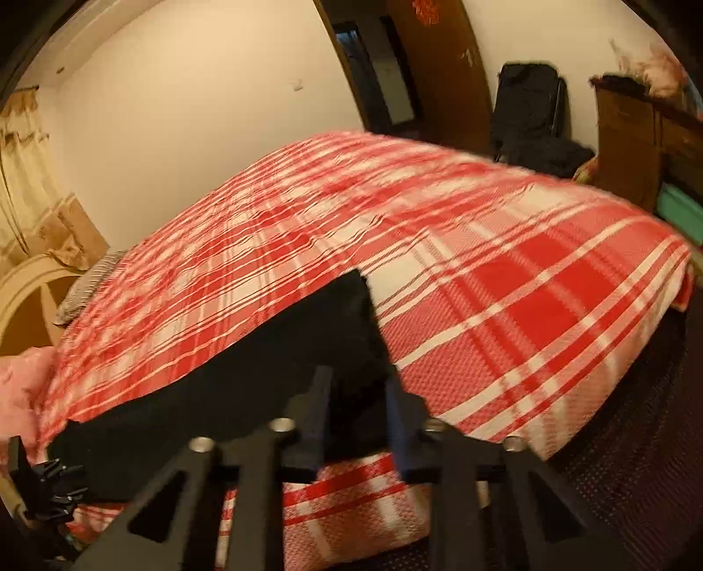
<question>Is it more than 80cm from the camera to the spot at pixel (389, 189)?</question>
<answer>no</answer>
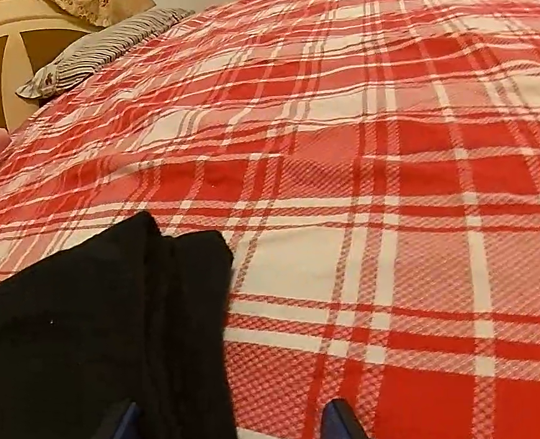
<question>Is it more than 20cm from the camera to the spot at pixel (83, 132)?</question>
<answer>yes</answer>
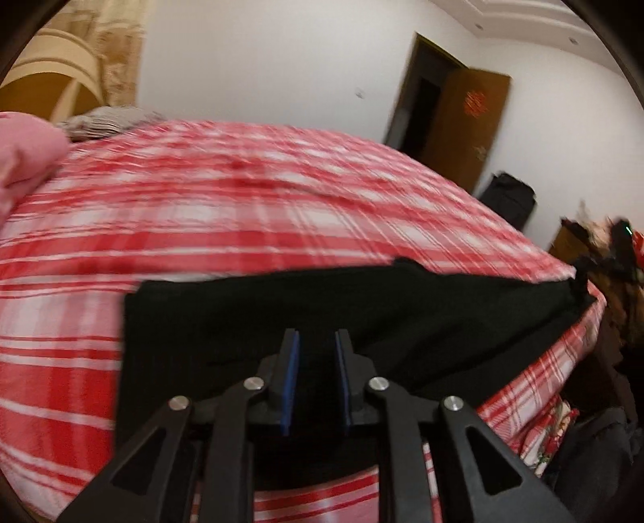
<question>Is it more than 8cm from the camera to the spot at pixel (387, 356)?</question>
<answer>yes</answer>
